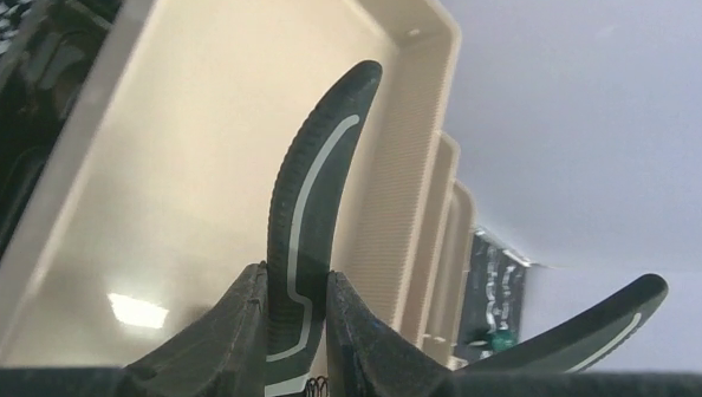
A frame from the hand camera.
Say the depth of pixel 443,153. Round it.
43 cm
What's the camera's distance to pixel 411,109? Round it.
31 cm
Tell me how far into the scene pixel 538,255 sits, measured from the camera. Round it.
92 cm
